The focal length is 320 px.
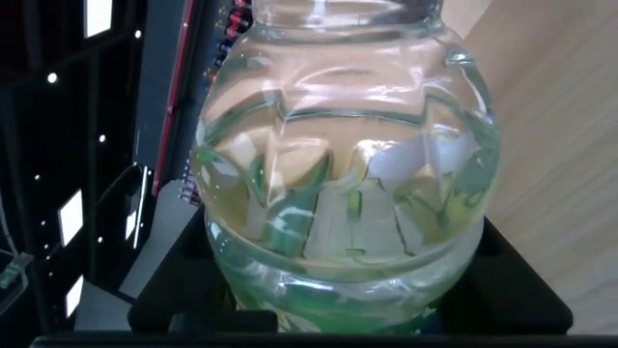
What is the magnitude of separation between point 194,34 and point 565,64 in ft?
5.995

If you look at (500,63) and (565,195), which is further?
(500,63)

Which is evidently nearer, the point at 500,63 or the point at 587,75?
the point at 587,75

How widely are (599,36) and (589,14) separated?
0.024 m

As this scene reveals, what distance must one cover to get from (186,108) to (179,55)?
356mm

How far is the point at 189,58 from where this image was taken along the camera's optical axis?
1.773 metres

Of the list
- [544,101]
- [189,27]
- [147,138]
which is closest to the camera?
[544,101]

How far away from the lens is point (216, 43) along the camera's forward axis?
1737mm

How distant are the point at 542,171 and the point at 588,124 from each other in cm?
3.7

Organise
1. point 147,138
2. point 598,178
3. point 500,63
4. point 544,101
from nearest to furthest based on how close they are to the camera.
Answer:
point 598,178, point 544,101, point 500,63, point 147,138

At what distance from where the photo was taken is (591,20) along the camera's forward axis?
21.9cm

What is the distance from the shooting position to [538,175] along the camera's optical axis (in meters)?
0.212

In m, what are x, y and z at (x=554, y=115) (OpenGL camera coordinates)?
(0.171, 0.040, -0.218)

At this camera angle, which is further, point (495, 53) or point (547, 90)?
point (495, 53)

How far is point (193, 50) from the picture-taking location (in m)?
1.770

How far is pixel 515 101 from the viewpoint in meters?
0.259

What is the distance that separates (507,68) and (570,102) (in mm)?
86

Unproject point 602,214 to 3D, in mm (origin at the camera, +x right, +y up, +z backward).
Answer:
(158, -22, -169)

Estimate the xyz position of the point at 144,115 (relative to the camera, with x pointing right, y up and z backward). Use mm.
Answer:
(-1067, 375, -2044)

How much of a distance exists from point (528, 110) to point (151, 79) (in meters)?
2.050

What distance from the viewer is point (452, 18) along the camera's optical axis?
353mm

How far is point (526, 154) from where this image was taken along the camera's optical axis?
22.8 cm

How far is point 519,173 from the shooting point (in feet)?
0.749
